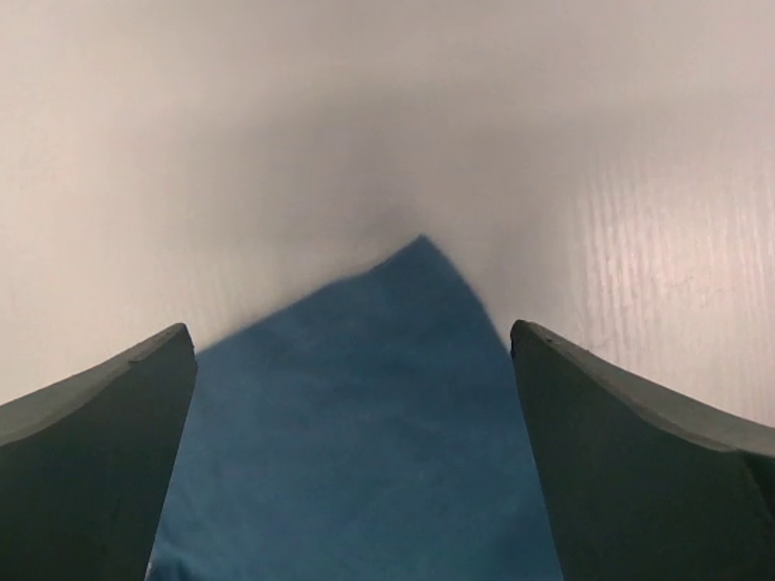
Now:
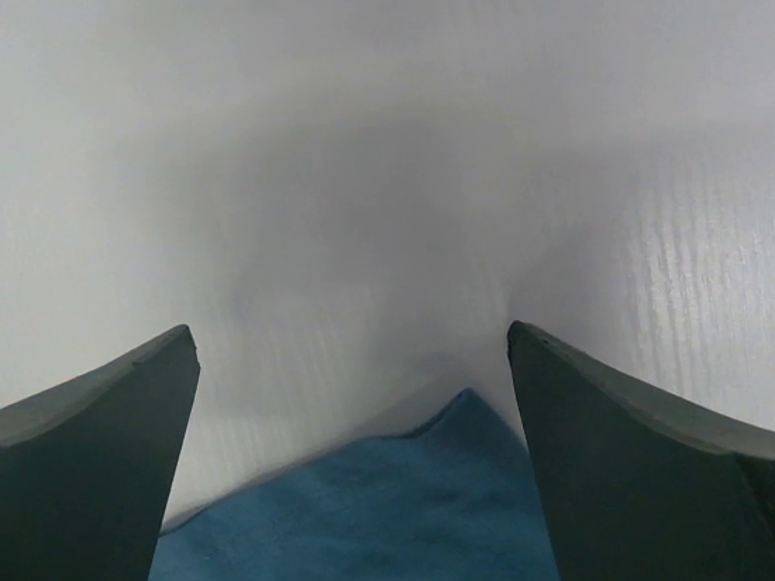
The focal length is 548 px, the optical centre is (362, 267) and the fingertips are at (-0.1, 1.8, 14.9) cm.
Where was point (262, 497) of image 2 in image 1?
[244, 342]
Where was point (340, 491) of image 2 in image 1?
[312, 330]
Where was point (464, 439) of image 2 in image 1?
[417, 277]
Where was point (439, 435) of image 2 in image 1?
[396, 274]
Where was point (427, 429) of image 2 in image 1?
[386, 270]
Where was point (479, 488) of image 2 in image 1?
[429, 320]
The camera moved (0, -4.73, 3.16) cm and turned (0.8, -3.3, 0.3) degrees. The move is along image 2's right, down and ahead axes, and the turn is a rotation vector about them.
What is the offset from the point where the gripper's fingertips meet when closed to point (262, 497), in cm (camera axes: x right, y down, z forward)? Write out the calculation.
Same point in image 1: (244, 342)
Lens distortion: small
Without the rotation = (244, 342) rotated by (-0.8, 3.3, -0.3) degrees = (277, 350)
Disparity in y = 350 - 497 = -147 px
Pixels from centre = 350 - 267 = 83 px
Depth = (focal length * move down - pixels from centre * move ahead) / disparity = (548 * (-4.73) - 83 * 3.16) / (-147) = (-2592.04 - 262.28) / (-147) = -2854.32 / (-147) = 19.4 cm
Right of the camera = (x - centre x) * depth / focal length = (262 - 362) * 19.4 / 548 = -3.5 cm
Down from the camera = (y - centre y) * depth / focal length = (497 - 267) * 19.4 / 548 = 8.1 cm
Offset = (right, down, depth) - fingertips = (-3.5, 8.1, 19.4) - (-0.1, 1.8, 14.9) = (-3.4, 6.3, 4.5) cm
Between the fingers? no
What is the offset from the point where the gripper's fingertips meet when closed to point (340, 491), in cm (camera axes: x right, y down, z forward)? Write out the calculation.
Same point in image 1: (312, 330)
Lens distortion: small
Without the rotation = (312, 330) rotated by (-0.8, 3.3, -0.3) degrees = (344, 338)
Disparity in y = 338 - 491 = -153 px
Pixels from centre = 338 - 267 = 71 px
Depth = (focal length * move down - pixels from centre * move ahead) / disparity = (548 * (-4.73) - 71 * 3.16) / (-153) = (-2592.04 - 224.36) / (-153) = -2816.4 / (-153) = 18.4 cm
Right of the camera = (x - centre x) * depth / focal length = (340 - 362) * 18.4 / 548 = -0.7 cm
Down from the camera = (y - centre y) * depth / focal length = (491 - 267) * 18.4 / 548 = 7.5 cm
Offset = (right, down, depth) - fingertips = (-0.7, 7.5, 18.4) - (-0.1, 1.8, 14.9) = (-0.6, 5.7, 3.5) cm
Between the fingers? no
